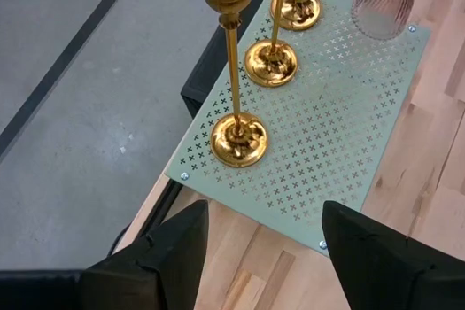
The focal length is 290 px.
Is the gold candle stick holder at (239,135) right of the gripper or left of it?

left

What's the forward offset of the gold candle stick holder at (239,135) from the fingertips along the tool axis? (in inches)

approx. 8.5 inches

